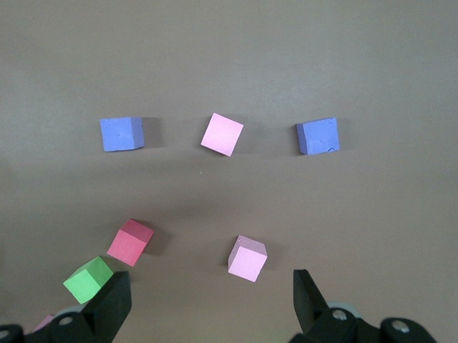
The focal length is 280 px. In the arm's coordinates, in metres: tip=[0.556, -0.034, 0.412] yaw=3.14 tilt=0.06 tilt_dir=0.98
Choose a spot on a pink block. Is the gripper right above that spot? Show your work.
Pink block: at (223, 131)
Going straight down, the gripper lands at: (230, 167)
Offset right in the picture ≈ -0.009 m
Offset up in the picture ≈ 0.075 m
Picture right, in the arm's axes = (cos(yaw), sin(yaw)) = (cos(3.14), sin(3.14)) = (-1.000, 0.002)
Picture up, in the arm's axes = (-sin(yaw), cos(yaw)) = (-0.002, -1.000)
Move = offset right · picture right + offset up · picture up = -0.009 · (-1.000, 0.002) + 0.075 · (-0.002, -1.000) = (0.009, -0.075) m
Target = tip + move = (0.556, -0.034) + (0.009, -0.075) = (0.565, -0.109) m
Distance to move = √(0.009² + (-0.075)²) = 0.076 m
Lined up (within 0.02 m)? 0.076 ≥ 0.02, so no
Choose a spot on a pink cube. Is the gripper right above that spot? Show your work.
Pink cube: at (132, 237)
Going straight down, the gripper lands at: (230, 167)
Offset right in the picture ≈ -0.191 m
Offset up in the picture ≈ -0.126 m
Picture right, in the arm's axes = (cos(yaw), sin(yaw)) = (cos(3.14), sin(3.14)) = (-1.000, 0.002)
Picture up, in the arm's axes = (-sin(yaw), cos(yaw)) = (-0.002, -1.000)
Move = offset right · picture right + offset up · picture up = -0.191 · (-1.000, 0.002) + (-0.126) · (-0.002, -1.000) = (0.191, 0.126) m
Target = tip + move = (0.556, -0.034) + (0.191, 0.126) = (0.747, 0.092) m
Distance to move = √(0.191² + 0.126²) = 0.229 m
Lined up (within 0.02 m)? 0.229 ≥ 0.02, so no
